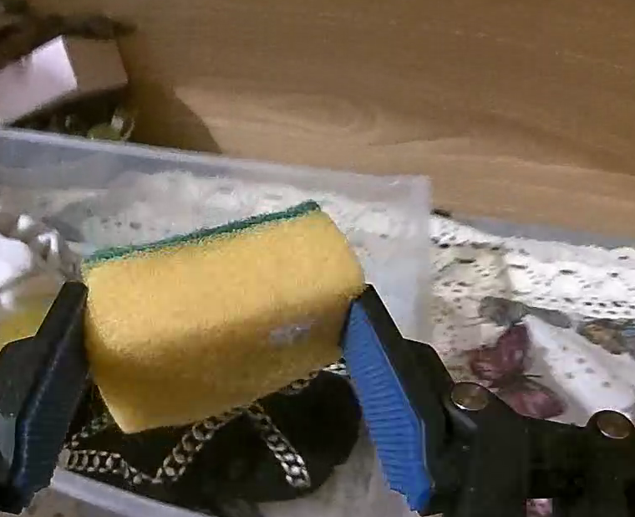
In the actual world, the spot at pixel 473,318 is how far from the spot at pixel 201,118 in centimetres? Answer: About 23.1 cm.
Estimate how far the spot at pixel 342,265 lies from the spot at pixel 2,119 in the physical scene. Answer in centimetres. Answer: About 27.6 cm.
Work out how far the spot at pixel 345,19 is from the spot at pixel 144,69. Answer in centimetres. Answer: About 14.8 cm.
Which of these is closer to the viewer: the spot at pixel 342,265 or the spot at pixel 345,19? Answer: The spot at pixel 342,265.
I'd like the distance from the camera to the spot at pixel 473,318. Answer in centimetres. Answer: About 26.0 cm.
